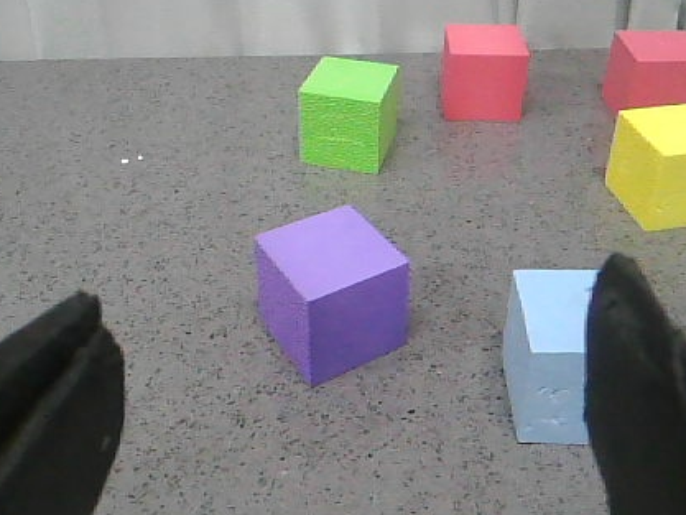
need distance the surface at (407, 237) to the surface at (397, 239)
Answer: 0.7 cm
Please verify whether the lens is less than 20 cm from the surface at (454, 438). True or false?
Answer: false
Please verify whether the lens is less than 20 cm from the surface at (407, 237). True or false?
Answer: false
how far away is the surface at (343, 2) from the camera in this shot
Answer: 71.9 cm
